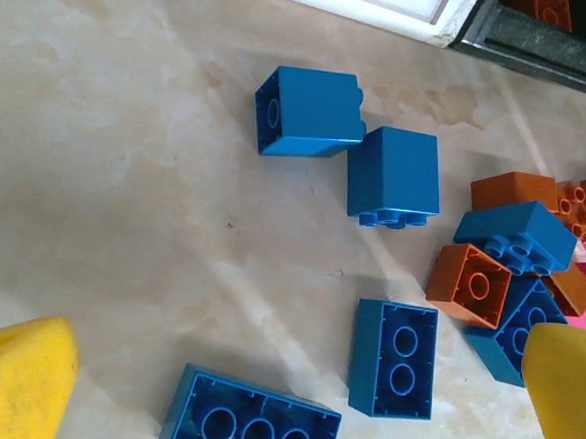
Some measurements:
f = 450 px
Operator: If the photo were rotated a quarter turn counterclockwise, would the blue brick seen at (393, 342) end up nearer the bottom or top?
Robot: top
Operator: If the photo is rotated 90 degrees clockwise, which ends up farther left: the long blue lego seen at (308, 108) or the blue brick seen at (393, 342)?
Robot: the blue brick
